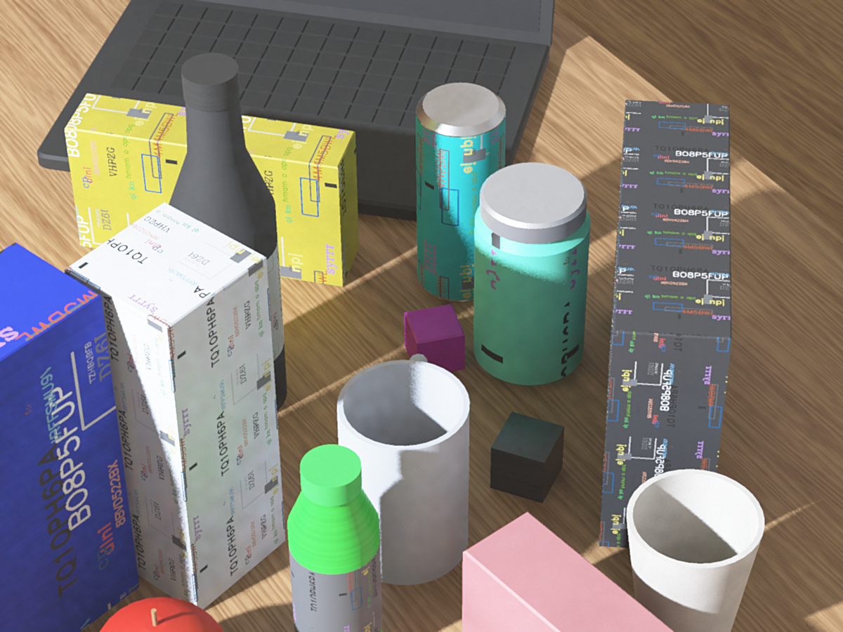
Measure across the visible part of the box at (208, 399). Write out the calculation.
Actual span ≈ 8.2 cm
Edges: (118, 421), (274, 384)
Apparent span = sqrt((274 - 118)^2 + (421 - 384)^2) = 160 px
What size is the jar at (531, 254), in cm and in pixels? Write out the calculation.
Actual span ≈ 13.3 cm
Edges: (528, 385), (534, 163)
Apparent span = sqrt((534 - 528)^2 + (385 - 163)^2) = 222 px
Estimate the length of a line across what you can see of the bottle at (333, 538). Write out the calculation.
Actual span ≈ 4.5 cm
Edges: (289, 540), (379, 537)
Apparent span = sqrt((379 - 289)^2 + (540 - 537)^2) = 90 px
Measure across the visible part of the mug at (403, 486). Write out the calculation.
Actual span ≈ 12.2 cm
Edges: (403, 360), (403, 584)
Apparent span = 584 - 360 = 224 px
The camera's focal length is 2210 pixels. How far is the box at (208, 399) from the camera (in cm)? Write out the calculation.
Depth = focal length * actual span / apparent span = 2210 * 8.2 / 160 = 113.3 cm
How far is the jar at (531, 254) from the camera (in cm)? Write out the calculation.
Depth = focal length * actual span / apparent span = 2210 * 13.3 / 222 = 132.4 cm
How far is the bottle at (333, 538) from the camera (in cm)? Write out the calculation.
Depth = focal length * actual span / apparent span = 2210 * 4.5 / 90 = 110.5 cm
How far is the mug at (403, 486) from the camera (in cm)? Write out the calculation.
Depth = focal length * actual span / apparent span = 2210 * 12.2 / 224 = 120.4 cm
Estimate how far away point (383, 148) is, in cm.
147.4
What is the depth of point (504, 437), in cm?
123.4
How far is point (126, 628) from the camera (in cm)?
108.5
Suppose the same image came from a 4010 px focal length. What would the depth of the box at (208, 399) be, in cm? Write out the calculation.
Depth = focal length * actual span / apparent span = 4010 * 8.2 / 160 = 205.5 cm
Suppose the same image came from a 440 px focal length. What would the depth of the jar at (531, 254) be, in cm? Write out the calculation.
Depth = focal length * actual span / apparent span = 440 * 13.3 / 222 = 26.4 cm
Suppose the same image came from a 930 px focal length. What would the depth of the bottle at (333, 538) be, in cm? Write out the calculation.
Depth = focal length * actual span / apparent span = 930 * 4.5 / 90 = 46.5 cm
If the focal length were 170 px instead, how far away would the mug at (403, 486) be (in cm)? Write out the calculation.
Depth = focal length * actual span / apparent span = 170 * 12.2 / 224 = 9.3 cm
